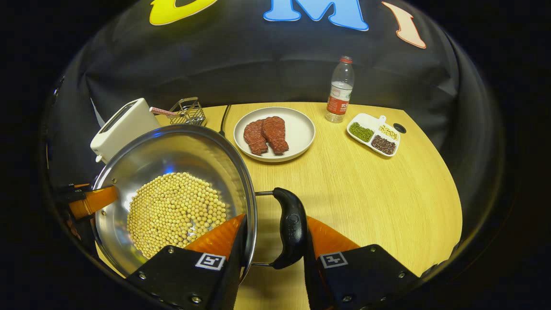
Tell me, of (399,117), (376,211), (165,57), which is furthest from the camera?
(399,117)

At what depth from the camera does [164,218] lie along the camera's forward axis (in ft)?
0.510

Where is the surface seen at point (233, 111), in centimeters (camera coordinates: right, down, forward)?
(-14.5, -17.5, 50.9)

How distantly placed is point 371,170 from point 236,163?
0.321 m

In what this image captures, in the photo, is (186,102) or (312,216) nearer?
(312,216)

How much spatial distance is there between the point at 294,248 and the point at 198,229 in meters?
0.127

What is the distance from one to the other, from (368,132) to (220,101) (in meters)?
0.522

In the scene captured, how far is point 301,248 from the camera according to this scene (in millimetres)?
92

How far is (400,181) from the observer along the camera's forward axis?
0.925ft

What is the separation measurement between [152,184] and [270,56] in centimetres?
50.0

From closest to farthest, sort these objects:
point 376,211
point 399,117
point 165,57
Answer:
point 376,211 < point 165,57 < point 399,117

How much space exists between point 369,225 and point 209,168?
0.305 m

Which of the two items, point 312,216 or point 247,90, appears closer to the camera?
point 312,216

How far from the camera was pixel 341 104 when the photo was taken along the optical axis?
1.275ft

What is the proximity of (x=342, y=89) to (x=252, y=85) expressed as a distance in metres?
0.302

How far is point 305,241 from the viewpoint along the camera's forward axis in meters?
0.095

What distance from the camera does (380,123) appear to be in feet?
1.343

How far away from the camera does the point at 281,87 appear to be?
19.57 inches

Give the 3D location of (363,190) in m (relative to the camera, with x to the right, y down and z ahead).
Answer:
(0.189, 0.085, 0.287)

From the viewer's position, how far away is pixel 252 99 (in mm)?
532

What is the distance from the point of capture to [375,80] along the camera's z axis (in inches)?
16.79

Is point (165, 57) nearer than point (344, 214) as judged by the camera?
No

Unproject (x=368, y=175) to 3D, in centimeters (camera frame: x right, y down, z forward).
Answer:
(21.5, 5.4, 31.0)
